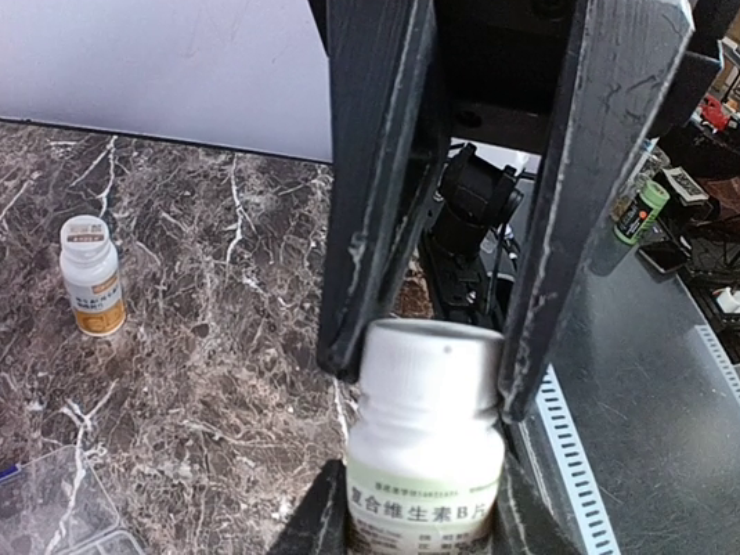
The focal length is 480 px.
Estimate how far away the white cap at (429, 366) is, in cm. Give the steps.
True span ≈ 2.2 cm
Opposite edges: (362, 355), (495, 377)
Span in pixels = sqrt((495 - 362)^2 + (377 - 355)^2) = 135 px
Depth = focal length * true span / span in pixels = 480 * 2.2 / 135 = 7.8 cm
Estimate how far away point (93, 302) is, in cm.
31.9
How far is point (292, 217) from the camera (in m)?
0.549
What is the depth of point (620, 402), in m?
0.491
